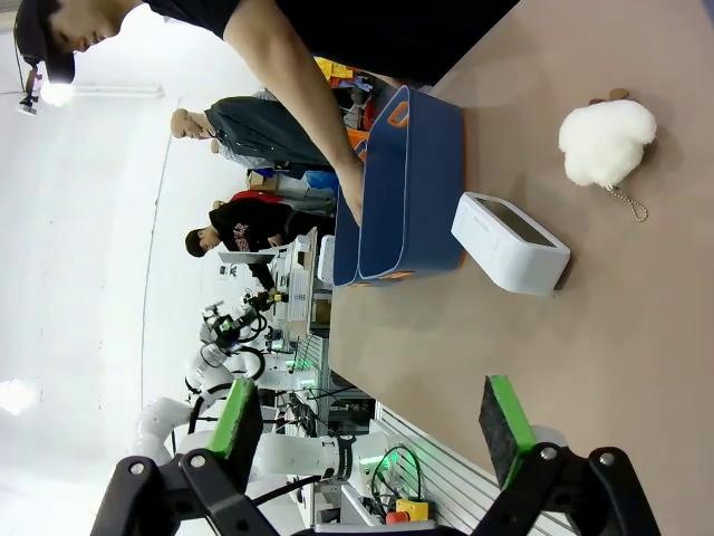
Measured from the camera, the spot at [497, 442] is 12.2 centimetres away.
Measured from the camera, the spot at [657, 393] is 23.2 centimetres away.
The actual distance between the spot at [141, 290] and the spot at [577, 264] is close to 450.3 centimetres.
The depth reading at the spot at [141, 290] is 401.4 centimetres.
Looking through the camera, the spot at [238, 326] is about 125.9 centimetres away.
